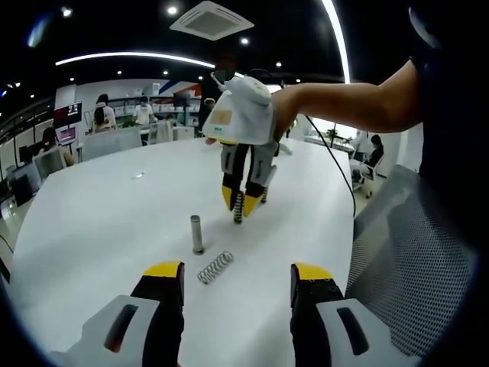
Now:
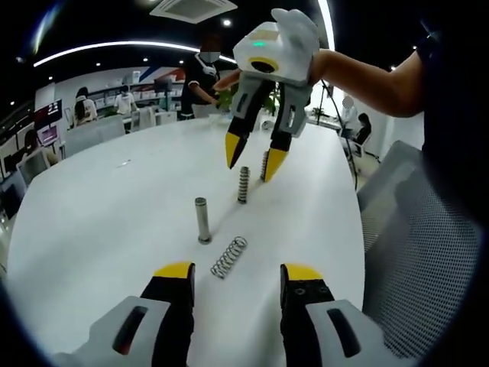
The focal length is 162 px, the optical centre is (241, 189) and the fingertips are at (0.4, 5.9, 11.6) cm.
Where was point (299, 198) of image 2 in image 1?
[292, 220]
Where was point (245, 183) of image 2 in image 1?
[240, 205]
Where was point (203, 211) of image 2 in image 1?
[197, 227]
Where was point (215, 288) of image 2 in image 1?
[200, 292]
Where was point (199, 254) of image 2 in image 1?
[191, 262]
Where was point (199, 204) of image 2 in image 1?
[194, 220]
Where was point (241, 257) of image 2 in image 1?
[227, 268]
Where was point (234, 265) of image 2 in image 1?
[219, 274]
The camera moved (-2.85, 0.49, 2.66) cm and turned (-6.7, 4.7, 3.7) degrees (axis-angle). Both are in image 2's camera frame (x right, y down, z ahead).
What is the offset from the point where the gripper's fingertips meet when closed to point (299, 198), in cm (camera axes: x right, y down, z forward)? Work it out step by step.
Match in image 1: (292, 220)
Lens distortion: small
With the camera's turn undone = (292, 220) rotated by (6.7, -4.7, -3.7) degrees = (278, 197)
Parallax in x = 278 - 299 = -21 px
Pixels from centre = 278 - 241 = 37 px
Depth = (focal length * move right - pixels from centre * move ahead) / parallax = (162 * (-2.85) - 37 * 2.66) / (-21) = (-461.7 - 98.42) / (-21) = -560.12 / (-21) = 26.7 cm
Right of the camera ≈ 9.9 cm
Down from the camera ≈ 1.5 cm
Offset = (right, down, depth) - fingertips = (9.9, 1.5, 26.7) - (0.4, 5.9, 11.6) = (9.5, -4.4, 15.1) cm
Between the fingers? no
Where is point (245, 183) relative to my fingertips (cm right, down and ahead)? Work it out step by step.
Match in image 1: (240, 205)
Lens distortion: small
With the camera's turn undone = (240, 205) rotated by (6.7, -4.7, -3.7) degrees = (227, 186)
Parallax in x = 227 - 245 = -18 px
Pixels from centre = 227 - 241 = -14 px
Depth = (focal length * move right - pixels from centre * move ahead) / parallax = (162 * (-2.85) - (-14) * 2.66) / (-18) = (-461.7 - (-37.24)) / (-18) = -424.46 / (-18) = 23.6 cm
Right of the camera = (x - centre x) * depth / focal length = (245 - 241) * 23.6 / 162 = 0.6 cm
Down from the camera = (y - centre y) * depth / focal length = (183 - 189) * 23.6 / 162 = -0.9 cm
Offset = (right, down, depth) - fingertips = (0.6, -0.9, 23.6) - (0.4, 5.9, 11.6) = (0.2, -6.8, 12.0) cm
Between the fingers? no
